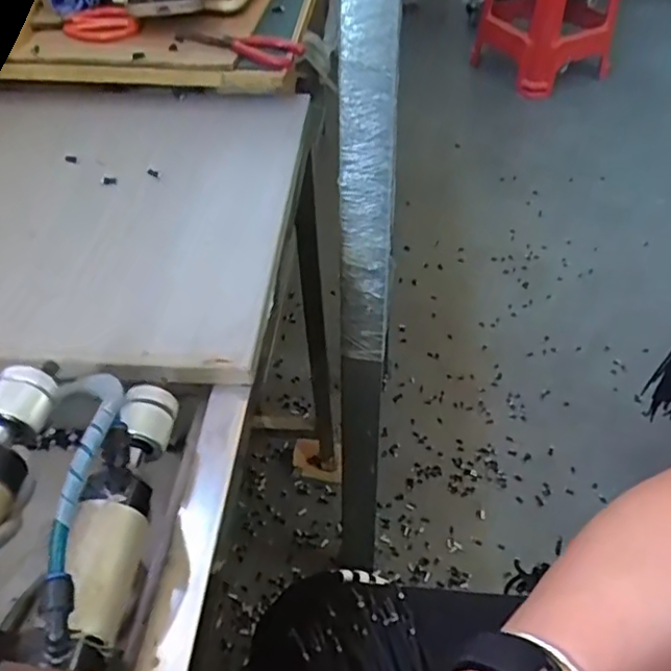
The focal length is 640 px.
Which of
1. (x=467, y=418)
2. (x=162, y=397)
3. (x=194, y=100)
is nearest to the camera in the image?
(x=162, y=397)

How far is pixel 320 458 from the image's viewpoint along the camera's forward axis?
114.7 centimetres

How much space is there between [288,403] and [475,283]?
21.30 inches

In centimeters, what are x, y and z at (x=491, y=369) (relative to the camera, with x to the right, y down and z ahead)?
(32.7, 7.1, 135.1)

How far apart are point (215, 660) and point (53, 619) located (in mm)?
770

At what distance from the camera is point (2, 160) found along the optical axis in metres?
0.575

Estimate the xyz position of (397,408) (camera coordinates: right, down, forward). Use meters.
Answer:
(0.121, 0.144, 1.259)

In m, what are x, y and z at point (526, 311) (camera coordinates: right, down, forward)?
(0.430, -0.055, 1.444)

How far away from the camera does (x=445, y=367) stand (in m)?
1.345

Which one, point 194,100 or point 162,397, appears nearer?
point 162,397

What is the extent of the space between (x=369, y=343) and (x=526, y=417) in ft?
2.076

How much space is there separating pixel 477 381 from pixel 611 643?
3.436 feet

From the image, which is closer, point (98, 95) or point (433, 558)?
point (98, 95)

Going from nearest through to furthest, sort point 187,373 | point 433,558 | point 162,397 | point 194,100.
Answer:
point 162,397
point 187,373
point 194,100
point 433,558

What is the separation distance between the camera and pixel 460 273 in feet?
4.943

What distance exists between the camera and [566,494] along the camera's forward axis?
1117 millimetres

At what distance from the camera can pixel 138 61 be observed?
0.621m

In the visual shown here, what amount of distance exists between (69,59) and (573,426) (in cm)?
103.8

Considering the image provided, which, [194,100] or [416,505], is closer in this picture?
[194,100]

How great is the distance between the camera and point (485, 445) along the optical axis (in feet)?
3.904

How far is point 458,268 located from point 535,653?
1.292 meters

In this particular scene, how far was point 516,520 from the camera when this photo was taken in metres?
1.078

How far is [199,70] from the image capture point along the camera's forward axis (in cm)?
61.9
